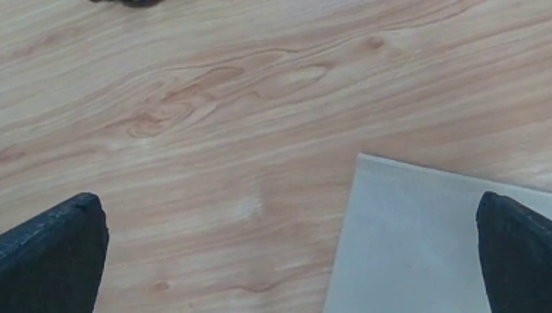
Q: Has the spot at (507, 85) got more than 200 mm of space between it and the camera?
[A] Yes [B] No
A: A
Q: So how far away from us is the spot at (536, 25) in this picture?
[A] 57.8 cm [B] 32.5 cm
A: B
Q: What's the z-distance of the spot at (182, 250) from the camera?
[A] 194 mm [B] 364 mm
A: B
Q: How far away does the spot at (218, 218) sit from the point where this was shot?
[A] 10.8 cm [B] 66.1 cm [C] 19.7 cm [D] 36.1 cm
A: D
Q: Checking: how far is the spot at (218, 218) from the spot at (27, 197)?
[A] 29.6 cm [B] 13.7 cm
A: B
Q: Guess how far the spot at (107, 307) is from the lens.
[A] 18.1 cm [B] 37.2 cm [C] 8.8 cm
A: B
